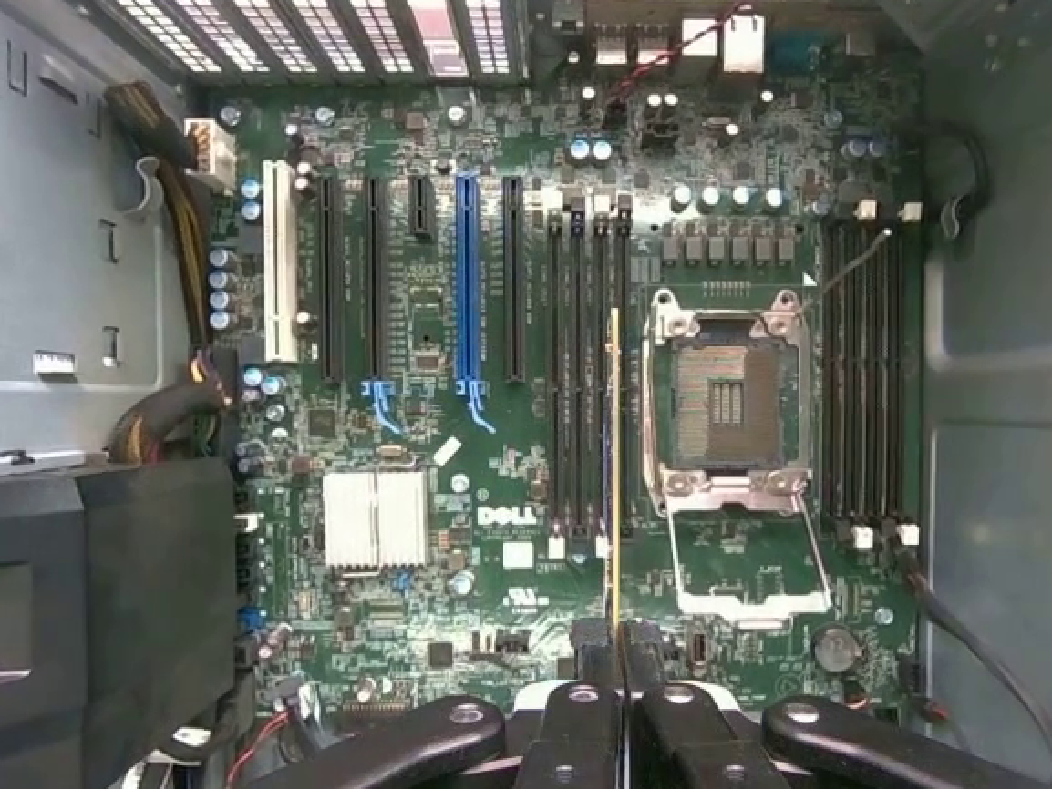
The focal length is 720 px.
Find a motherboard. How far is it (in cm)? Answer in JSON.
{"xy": [556, 385], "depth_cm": 32.3}
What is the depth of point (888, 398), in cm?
32.8
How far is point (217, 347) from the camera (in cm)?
30.3
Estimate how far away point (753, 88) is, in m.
0.311
